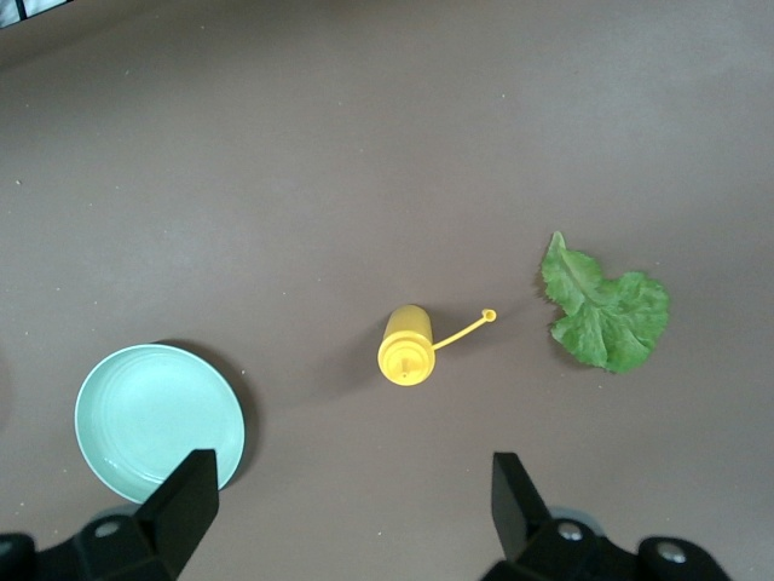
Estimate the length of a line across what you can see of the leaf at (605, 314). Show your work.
Actual span ≈ 13.6 cm
Edge pixels: (546, 285), (655, 339)
Span in pixels = √((655 − 546)² + (339 − 285)²) = 122 px
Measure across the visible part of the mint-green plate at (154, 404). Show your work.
Actual span ≈ 19.8 cm
Edge pixels: (76, 436), (239, 405)
Span in pixels = √((239 − 76)² + (436 − 405)²) = 166 px
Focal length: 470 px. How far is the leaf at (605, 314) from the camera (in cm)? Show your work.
Depth = focal length × actual span / span in pixels = 470 × 13.6 / 122 = 52.4 cm
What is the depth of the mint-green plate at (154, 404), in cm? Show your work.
Depth = focal length × actual span / span in pixels = 470 × 19.8 / 166 = 56.1 cm
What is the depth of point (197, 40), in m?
0.496
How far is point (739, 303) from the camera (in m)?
0.507
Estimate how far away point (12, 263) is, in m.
0.540
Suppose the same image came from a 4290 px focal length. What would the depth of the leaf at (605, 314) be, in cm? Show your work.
Depth = focal length × actual span / span in pixels = 4290 × 13.6 / 122 = 478.2 cm
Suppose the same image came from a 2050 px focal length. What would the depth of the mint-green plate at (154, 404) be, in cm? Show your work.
Depth = focal length × actual span / span in pixels = 2050 × 19.8 / 166 = 244.5 cm
